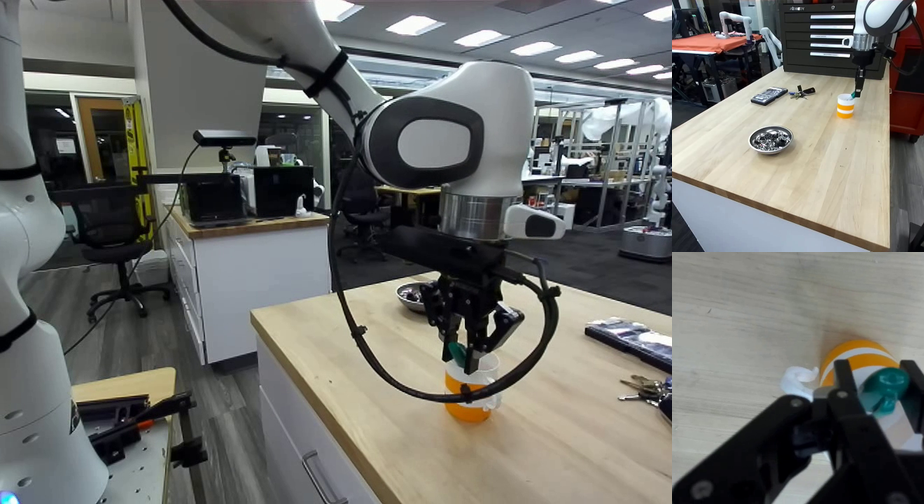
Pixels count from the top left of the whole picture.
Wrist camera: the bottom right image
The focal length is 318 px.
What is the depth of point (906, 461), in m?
0.093
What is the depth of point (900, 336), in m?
0.261
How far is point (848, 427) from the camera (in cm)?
9.9
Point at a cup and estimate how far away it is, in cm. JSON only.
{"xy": [862, 359], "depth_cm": 22.0}
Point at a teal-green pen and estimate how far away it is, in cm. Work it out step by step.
Location: (889, 379)
Endpoints: (866, 379), (899, 400)
Size in the image = sqrt((899 - 866)^2 + (400 - 379)^2) = 39 px
Real size: about 1.9 cm
Depth = focal length * real size / size in the image = 318 * 1.9 / 39 = 15.5 cm
